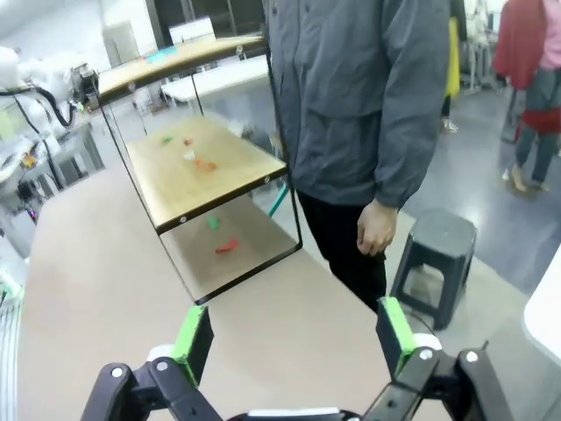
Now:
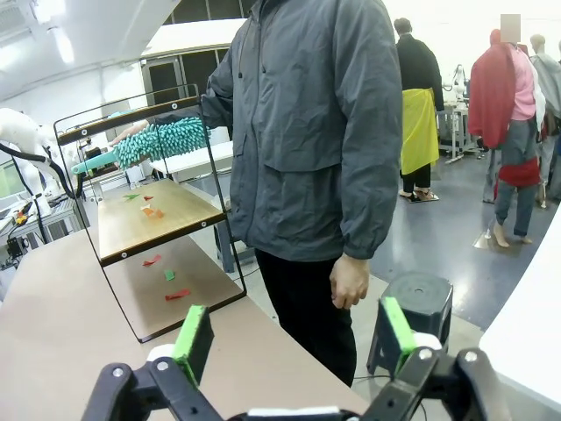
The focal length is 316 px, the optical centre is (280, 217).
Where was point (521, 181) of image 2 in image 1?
[543, 127]
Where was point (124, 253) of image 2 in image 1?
[182, 217]
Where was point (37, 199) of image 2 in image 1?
[46, 139]
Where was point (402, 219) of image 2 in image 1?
hidden
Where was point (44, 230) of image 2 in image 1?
[55, 169]
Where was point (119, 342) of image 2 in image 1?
[173, 305]
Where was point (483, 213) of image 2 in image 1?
[501, 152]
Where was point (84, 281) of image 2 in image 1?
[117, 233]
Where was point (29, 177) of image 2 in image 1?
[35, 116]
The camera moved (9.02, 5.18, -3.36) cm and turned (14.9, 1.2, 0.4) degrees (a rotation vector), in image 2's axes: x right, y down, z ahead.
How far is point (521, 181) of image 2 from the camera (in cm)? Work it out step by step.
Match in image 1: (543, 127)
Lens distortion: too large to triangulate
Depth by eye ≈ 162.0 cm
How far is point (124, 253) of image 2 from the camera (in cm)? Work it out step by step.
Match in image 1: (182, 217)
Lens distortion: too large to triangulate
Depth by eye ≈ 41.3 cm
